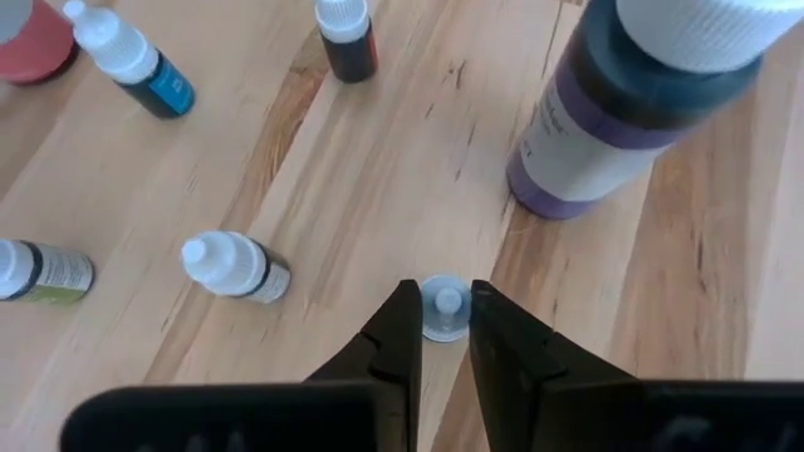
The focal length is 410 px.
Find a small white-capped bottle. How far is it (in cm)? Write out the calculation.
Pixel: (45, 271)
Edge pixels: (45, 301), (47, 246)
Span in pixels = √((47 - 45)² + (301 - 246)²) = 55 px
Physical span ≈ 1.8 cm
Depth = focal length × physical span / span in pixels = 410 × 1.8 / 55 = 13.4 cm
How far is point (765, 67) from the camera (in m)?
0.162
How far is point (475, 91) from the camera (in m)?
0.161
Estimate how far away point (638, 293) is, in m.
0.140
